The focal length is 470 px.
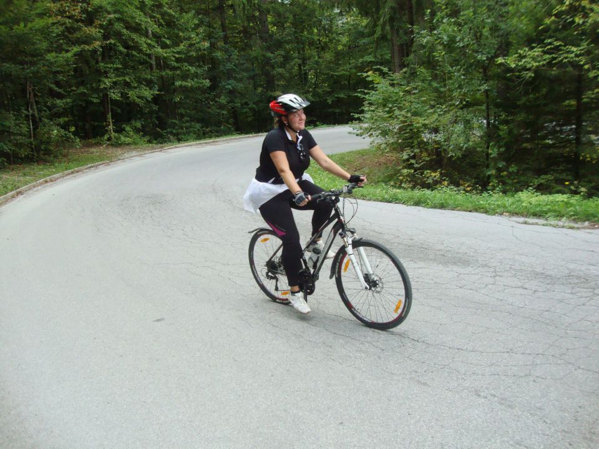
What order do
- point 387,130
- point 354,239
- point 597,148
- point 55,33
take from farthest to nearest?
1. point 55,33
2. point 387,130
3. point 597,148
4. point 354,239

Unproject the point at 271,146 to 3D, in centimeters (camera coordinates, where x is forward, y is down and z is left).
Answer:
(420, -70, 25)

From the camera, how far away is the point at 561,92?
11750mm

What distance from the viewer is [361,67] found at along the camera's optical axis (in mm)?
35406

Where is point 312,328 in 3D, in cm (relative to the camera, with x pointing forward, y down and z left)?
(433, 96, -12)

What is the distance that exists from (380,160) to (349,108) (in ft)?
69.8

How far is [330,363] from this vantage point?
3.68 m

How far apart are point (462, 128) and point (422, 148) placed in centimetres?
134

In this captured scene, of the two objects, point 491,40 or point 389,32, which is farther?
point 389,32

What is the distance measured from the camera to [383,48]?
57.0 ft

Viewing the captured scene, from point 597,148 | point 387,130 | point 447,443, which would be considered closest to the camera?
point 447,443

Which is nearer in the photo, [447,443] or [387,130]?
[447,443]

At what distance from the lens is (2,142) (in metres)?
16.7

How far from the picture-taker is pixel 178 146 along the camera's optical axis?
23.2 m

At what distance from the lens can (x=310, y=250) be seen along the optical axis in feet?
15.1

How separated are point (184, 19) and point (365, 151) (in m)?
15.2

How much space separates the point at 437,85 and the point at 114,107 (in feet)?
59.9

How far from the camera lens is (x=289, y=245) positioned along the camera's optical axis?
444 cm

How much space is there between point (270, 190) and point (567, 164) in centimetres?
1104

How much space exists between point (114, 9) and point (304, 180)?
21.2m

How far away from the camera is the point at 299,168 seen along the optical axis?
4.44 m

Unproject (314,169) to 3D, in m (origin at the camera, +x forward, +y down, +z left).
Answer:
(15.66, -1.85, -0.51)

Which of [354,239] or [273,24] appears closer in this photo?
[354,239]
